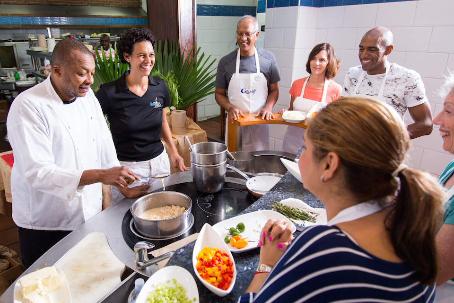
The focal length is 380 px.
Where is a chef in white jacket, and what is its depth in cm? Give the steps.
Pixel: (61, 154)
Opposite edges: (29, 265), (73, 40)
Size in the image = √((73 − 29)² + (265 − 40)²) = 229 px
Actual size ≈ 100.3 cm
Depth = focal length × actual size / size in the image = 380 × 100.3 / 229 = 166.4 cm
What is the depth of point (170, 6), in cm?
350.5
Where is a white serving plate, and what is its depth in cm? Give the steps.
Pixel: (249, 226)
Opposite edges: (218, 234), (286, 218)
Size in the image = √((286 − 218)² + (234 − 218)²) = 70 px
Actual size ≈ 25.4 cm
Depth = focal length × actual size / size in the image = 380 × 25.4 / 70 = 137.9 cm
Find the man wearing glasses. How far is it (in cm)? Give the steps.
Pixel: (248, 84)
Opposite edges: (244, 15), (252, 150)
Size in the image = √((252 − 244)² + (150 − 15)²) = 135 px
Actual size ≈ 104.6 cm
Depth = focal length × actual size / size in the image = 380 × 104.6 / 135 = 294.4 cm
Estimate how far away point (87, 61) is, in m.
1.608
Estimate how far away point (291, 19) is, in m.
3.298
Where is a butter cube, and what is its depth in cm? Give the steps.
Pixel: (39, 281)
Opposite edges: (21, 286), (57, 276)
Size in the image = √((57 − 21)² + (286 − 276)²) = 37 px
Actual size ≈ 12.3 cm
Depth = focal length × actual size / size in the image = 380 × 12.3 / 37 = 126.3 cm
